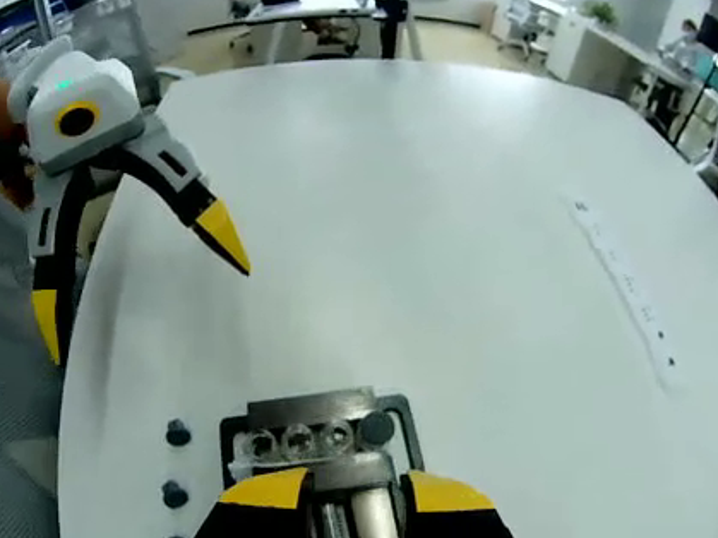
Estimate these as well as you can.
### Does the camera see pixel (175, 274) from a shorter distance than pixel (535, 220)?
Yes

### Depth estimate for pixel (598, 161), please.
About 50.0 centimeters from the camera.

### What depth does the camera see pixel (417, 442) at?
Roughly 23.1 centimeters from the viewpoint.

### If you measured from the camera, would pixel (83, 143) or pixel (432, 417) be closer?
Going with pixel (83, 143).

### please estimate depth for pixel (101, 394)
23.4 centimeters, roughly.

